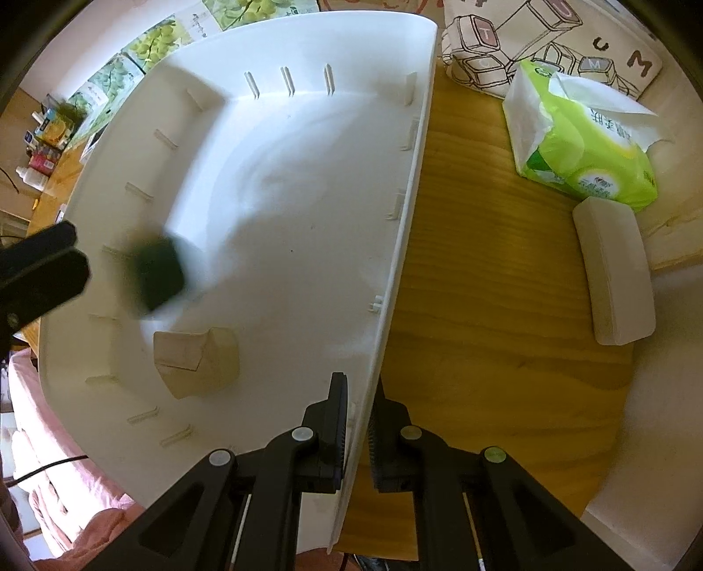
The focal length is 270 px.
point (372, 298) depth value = 6 inches.
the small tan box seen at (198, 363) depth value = 5 inches.
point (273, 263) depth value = 6 inches.
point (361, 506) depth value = 6 inches.
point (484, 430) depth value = 6 inches.
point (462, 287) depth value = 6 inches.
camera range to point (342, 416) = 3 inches.
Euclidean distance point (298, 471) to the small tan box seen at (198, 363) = 4 inches.
